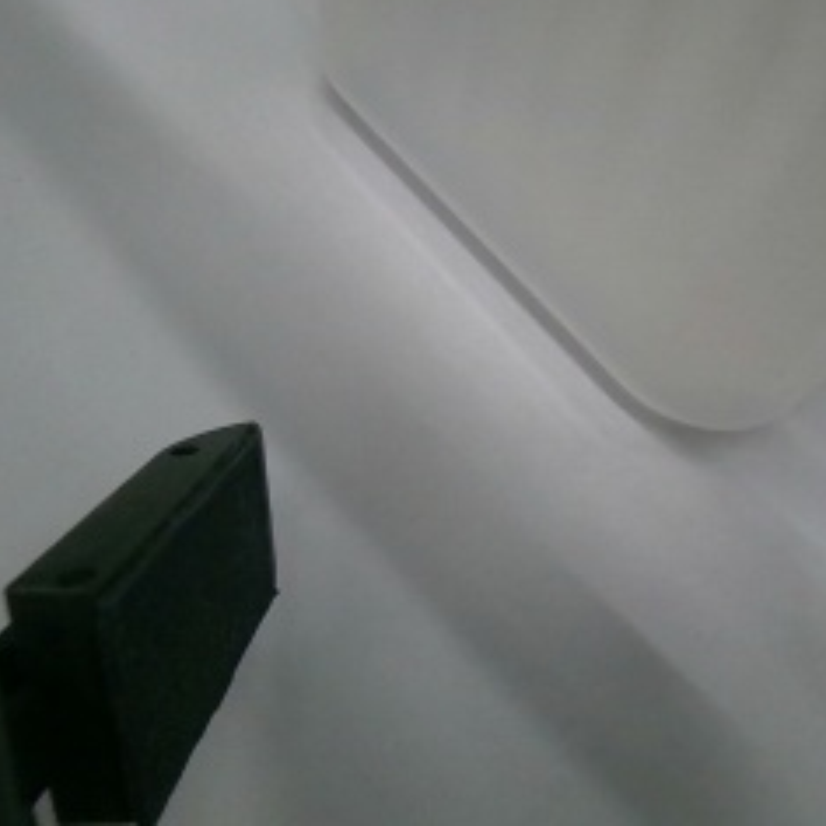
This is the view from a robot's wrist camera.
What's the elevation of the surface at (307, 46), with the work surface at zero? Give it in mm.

0 mm

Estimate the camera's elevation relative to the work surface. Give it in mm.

113 mm

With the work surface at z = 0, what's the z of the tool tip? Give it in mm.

21 mm

